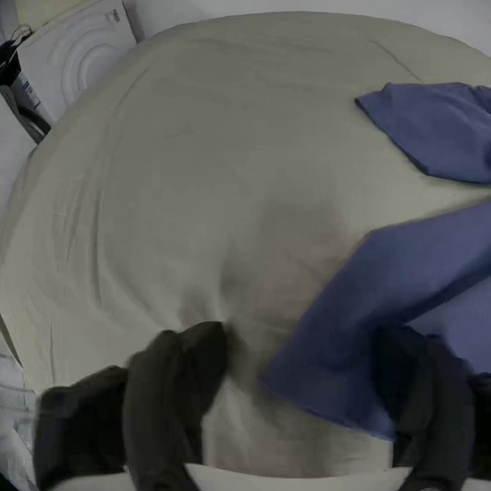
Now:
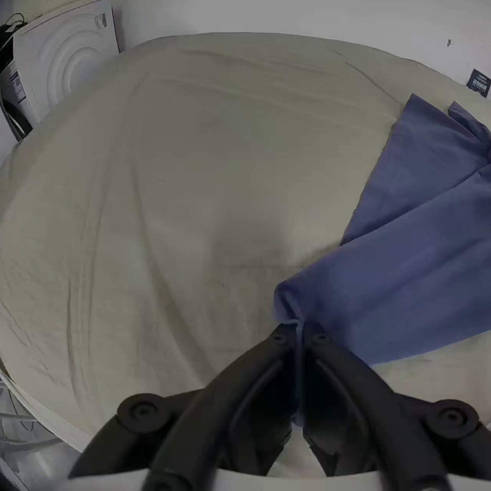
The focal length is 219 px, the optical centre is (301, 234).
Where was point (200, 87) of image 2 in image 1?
[178, 83]
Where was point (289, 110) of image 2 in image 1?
[267, 101]
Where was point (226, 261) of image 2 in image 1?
[140, 332]
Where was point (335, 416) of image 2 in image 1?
on the gripper
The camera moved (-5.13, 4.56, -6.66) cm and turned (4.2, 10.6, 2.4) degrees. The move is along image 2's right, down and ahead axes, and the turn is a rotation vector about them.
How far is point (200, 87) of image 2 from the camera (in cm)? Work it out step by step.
Same point in image 1: (178, 83)
Lens distortion: too large to triangulate
Depth ≈ 25.3 cm
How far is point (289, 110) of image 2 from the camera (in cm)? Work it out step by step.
Same point in image 1: (267, 101)
Lens distortion: too large to triangulate
Depth ≈ 23.5 cm
